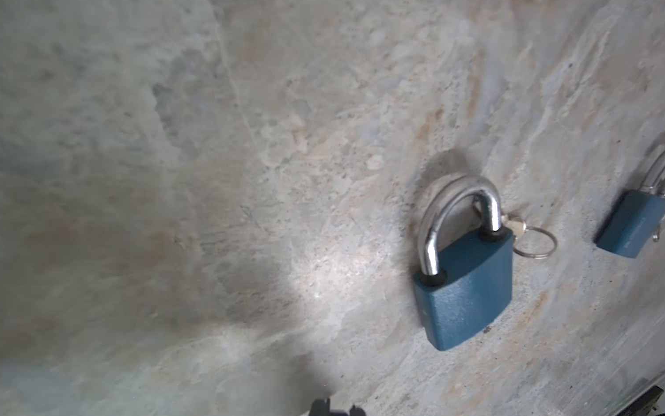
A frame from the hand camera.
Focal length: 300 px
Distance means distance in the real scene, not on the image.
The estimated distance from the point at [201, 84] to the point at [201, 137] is 1.1 cm.
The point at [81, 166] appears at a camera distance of 6.6 cm.
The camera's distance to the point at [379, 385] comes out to 14.1 cm.
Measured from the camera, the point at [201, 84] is 7.1 cm away.
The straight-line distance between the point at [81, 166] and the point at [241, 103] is 3.7 cm.
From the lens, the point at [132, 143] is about 6.9 cm away.
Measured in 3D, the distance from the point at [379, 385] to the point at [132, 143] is 14.0 cm.
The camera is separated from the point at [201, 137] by 7.5 cm.
